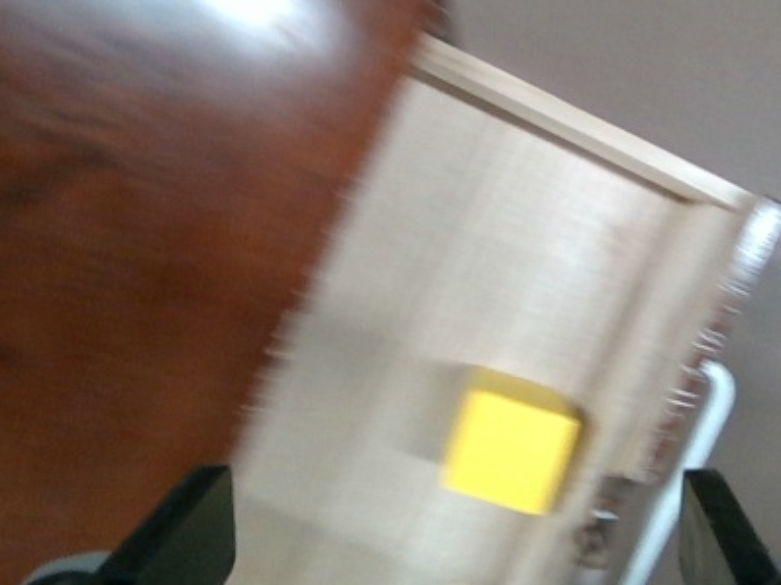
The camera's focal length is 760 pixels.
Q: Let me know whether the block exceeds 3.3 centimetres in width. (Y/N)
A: Y.
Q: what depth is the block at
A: 35 centimetres.
